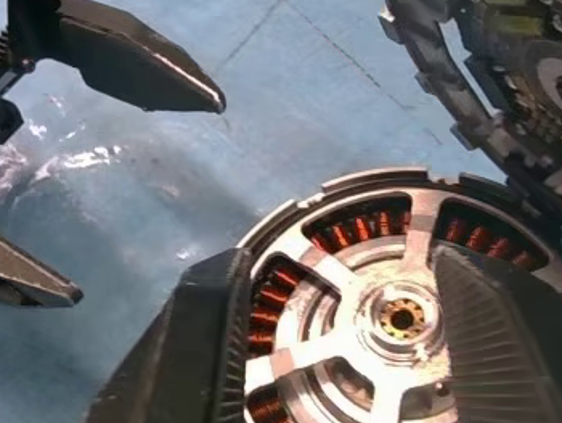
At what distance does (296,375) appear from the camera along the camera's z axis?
14.6 cm

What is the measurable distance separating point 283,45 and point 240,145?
2.24 inches

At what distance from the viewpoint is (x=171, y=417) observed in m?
0.063

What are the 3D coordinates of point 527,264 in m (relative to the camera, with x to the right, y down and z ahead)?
(0.056, 0.012, 0.143)

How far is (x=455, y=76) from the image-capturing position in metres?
0.140

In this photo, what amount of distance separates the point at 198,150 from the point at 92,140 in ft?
0.147

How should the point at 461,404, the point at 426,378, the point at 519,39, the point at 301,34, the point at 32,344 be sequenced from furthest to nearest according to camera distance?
the point at 301,34 > the point at 32,344 > the point at 426,378 > the point at 519,39 > the point at 461,404

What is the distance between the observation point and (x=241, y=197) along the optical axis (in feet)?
0.736

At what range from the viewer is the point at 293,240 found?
0.160m

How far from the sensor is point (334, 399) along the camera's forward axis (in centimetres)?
14.2

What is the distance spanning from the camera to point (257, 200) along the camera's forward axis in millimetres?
223

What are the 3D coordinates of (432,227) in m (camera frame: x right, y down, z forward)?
(0.035, 0.004, 0.148)

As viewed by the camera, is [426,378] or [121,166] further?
[121,166]

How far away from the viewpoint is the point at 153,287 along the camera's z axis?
20.7cm

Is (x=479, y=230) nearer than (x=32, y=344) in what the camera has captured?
Yes

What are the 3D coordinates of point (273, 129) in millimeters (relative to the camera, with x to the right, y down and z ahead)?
(-3, -32, 241)

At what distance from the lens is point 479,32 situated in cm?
12.2

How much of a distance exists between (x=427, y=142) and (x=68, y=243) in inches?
5.24

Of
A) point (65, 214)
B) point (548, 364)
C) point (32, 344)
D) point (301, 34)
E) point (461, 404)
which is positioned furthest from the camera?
point (301, 34)

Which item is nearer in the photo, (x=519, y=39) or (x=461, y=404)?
(x=461, y=404)

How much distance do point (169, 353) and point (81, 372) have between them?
0.134 metres

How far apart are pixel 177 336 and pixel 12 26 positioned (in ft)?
0.499
